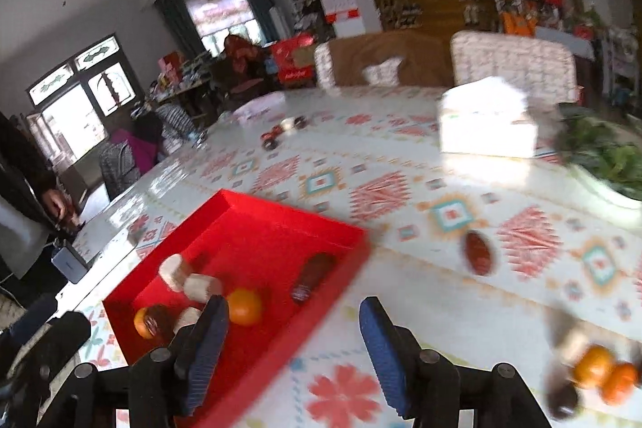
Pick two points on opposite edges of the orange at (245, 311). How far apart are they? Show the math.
True size: about 3.3 cm
Edge pixels: (242, 288), (247, 325)
Size in the image = sqrt((247 - 242)^2 + (325 - 288)^2) = 37 px
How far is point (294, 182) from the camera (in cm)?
39.5
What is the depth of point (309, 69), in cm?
240.3
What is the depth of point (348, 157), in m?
0.403
